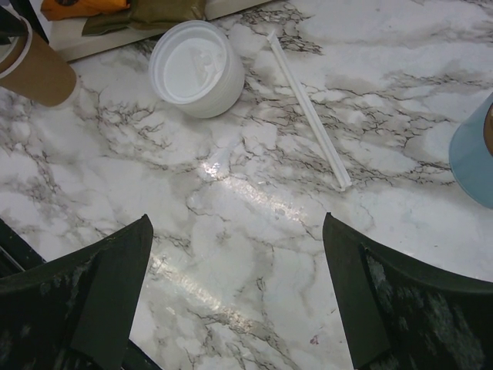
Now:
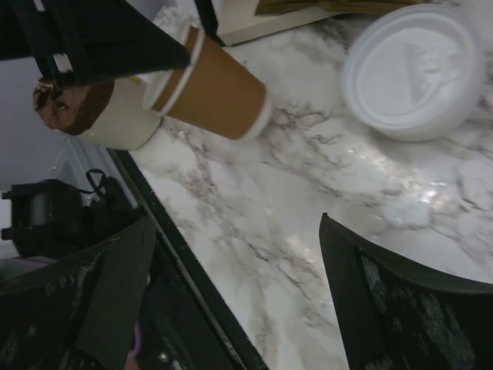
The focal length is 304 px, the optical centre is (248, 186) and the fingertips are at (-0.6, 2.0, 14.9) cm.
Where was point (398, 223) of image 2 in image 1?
[209, 178]
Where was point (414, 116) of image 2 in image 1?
[201, 94]
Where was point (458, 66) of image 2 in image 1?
[222, 60]
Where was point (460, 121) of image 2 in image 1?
[235, 99]
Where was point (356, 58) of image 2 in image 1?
[158, 60]
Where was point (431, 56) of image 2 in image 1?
[205, 54]
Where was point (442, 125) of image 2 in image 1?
[221, 99]
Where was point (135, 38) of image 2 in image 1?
out of view
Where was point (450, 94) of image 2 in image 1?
[219, 77]
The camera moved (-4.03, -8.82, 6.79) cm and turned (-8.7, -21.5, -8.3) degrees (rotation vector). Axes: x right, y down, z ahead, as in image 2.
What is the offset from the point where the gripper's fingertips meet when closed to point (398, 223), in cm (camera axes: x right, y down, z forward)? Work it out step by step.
Same point in image 1: (209, 178)
Lens distortion: small
Corrected for the turn = (209, 178) rotated by (8.7, 21.5, 8.3) degrees = (330, 133)
Parallax in y = 133 - 223 = -90 px
Pixels from centre = 133 - 186 = -53 px
Depth = (focal length × move down - pixels from centre × move ahead) / parallax = (304 × (-8.82) - (-53) × 6.79) / (-90) = (-2681.28 - (-359.87)) / (-90) = -2321.41 / (-90) = 25.8 cm
Right of the camera ≈ 12.9 cm
Down from the camera ≈ 3.1 cm
From the fingertips = (right, down, depth) - fingertips = (12.9, 3.1, 25.8) - (-0.6, 2.0, 14.9) = (13.5, 1.1, 10.9) cm
Would closing now pinch that exact spot? no
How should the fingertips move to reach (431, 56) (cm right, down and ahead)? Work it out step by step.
Same point in image 1: (205, 54)
Lens distortion: small
Corrected for the turn = (205, 54) rotated by (8.7, 21.5, 8.3) degrees = (348, -8)
Parallax in x = 348 - 431 = -83 px
Pixels from centre = 348 - 248 = 100 px
Depth = (focal length × move right - pixels from centre × move ahead) / parallax = (304 × (-4.03) - 100 × 6.79) / (-83) = (-1225.12 - 679) / (-83) = -1904.12 / (-83) = 22.9 cm
Right of the camera ≈ 14.0 cm
Down from the camera ≈ -10.0 cm
From the fingertips = (right, down, depth) - fingertips = (14.0, -10.0, 22.9) - (-0.6, 2.0, 14.9) = (14.6, -12.0, 8.0) cm
Would closing now pinch that exact spot? no
